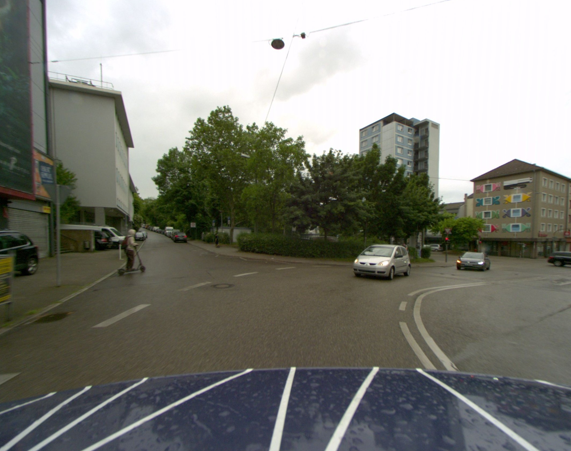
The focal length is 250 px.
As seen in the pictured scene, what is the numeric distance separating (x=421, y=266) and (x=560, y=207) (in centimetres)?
5189

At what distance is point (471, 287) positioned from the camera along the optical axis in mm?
10019

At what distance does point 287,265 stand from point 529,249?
56.2m

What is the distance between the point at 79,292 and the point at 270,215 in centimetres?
1740

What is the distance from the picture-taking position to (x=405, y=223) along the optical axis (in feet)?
73.8

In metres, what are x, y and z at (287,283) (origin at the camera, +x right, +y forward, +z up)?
(0.10, 9.25, -2.23)

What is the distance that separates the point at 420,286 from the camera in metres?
9.66

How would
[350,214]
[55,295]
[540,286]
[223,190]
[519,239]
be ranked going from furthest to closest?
[519,239], [223,190], [350,214], [540,286], [55,295]

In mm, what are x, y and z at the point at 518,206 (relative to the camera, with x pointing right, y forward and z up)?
(43908, 44937, 3437)

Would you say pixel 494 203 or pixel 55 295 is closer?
pixel 55 295

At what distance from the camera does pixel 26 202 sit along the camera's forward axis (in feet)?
40.8

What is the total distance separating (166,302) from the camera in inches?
253

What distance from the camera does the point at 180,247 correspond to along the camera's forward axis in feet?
92.1

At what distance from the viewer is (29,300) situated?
22.3ft

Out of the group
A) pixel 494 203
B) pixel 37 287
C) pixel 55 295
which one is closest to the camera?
pixel 55 295

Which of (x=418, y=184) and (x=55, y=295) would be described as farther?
(x=418, y=184)

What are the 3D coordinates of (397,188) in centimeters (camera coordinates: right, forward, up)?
(994, 2157, 319)

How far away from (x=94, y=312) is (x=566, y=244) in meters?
82.5

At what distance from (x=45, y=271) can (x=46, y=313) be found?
7.78 metres

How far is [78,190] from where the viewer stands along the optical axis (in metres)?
24.8

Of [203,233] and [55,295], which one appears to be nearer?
[55,295]

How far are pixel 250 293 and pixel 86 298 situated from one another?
4.69m

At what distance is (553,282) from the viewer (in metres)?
12.8
